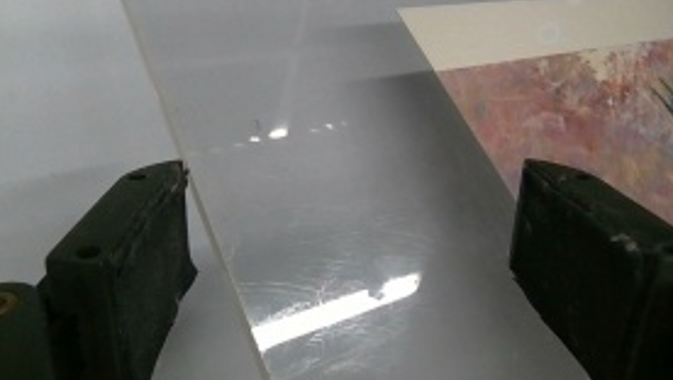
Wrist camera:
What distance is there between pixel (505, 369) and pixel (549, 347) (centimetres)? 1.7
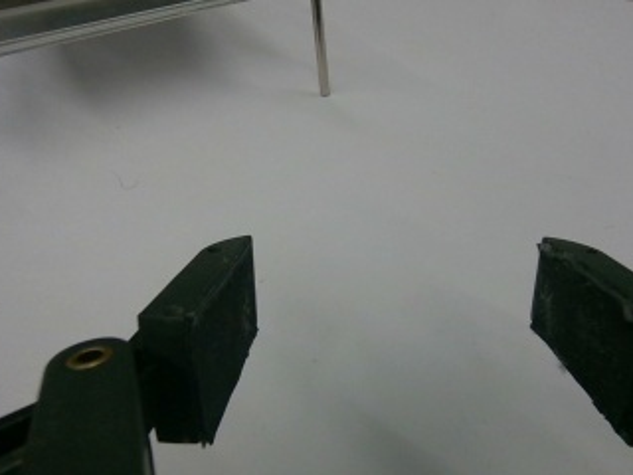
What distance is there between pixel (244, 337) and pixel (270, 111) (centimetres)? 19.8
